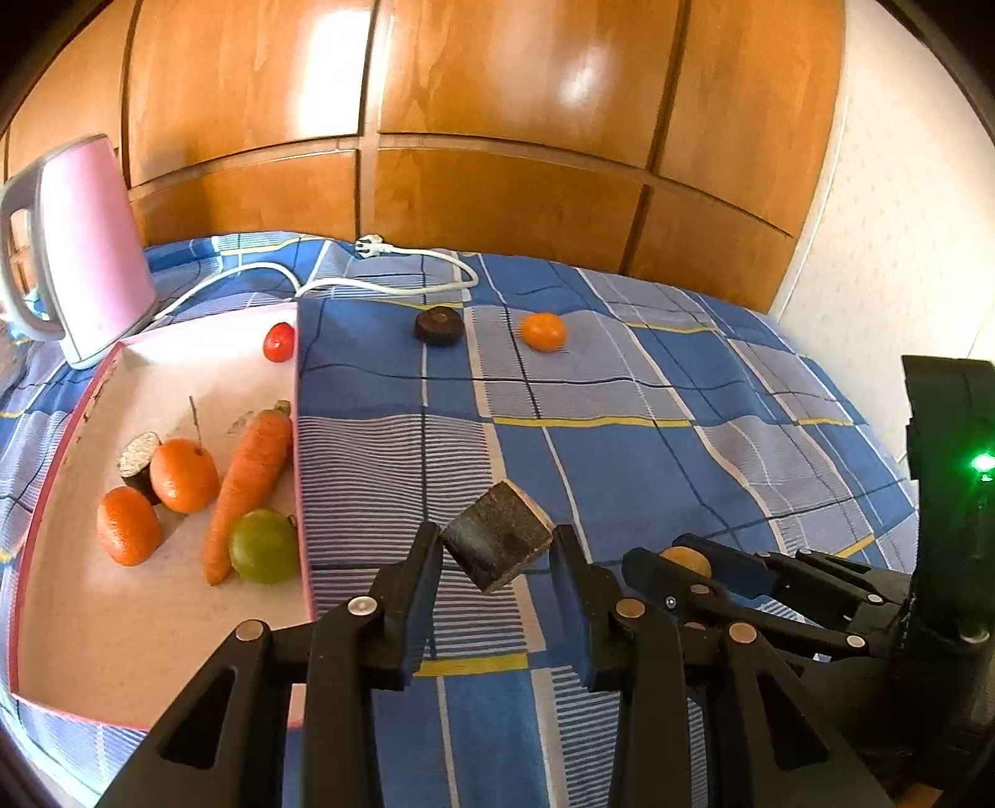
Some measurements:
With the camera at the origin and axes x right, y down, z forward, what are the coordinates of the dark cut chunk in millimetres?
(1, 29, 100)
